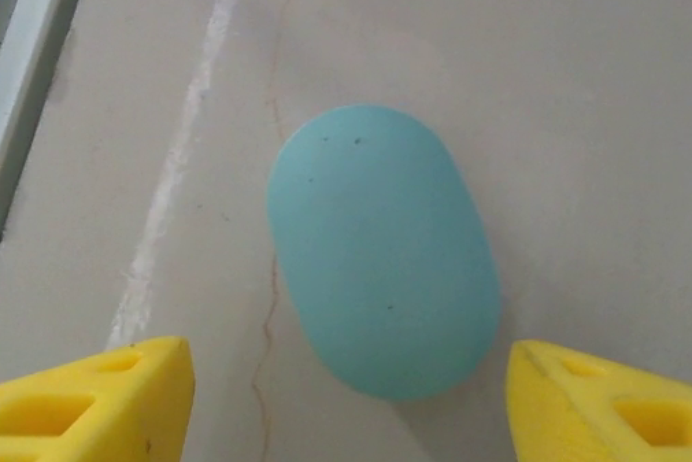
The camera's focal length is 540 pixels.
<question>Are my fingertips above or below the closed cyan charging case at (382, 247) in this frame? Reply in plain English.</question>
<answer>The fingertips appear below the closed cyan charging case at (382, 247) in the frame.</answer>
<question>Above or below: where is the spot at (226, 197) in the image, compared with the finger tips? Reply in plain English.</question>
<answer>The spot at (226, 197) appears above the finger tips in the image.</answer>
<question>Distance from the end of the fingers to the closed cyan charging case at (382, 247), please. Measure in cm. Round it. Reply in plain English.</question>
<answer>Roughly 3 centimetres.</answer>
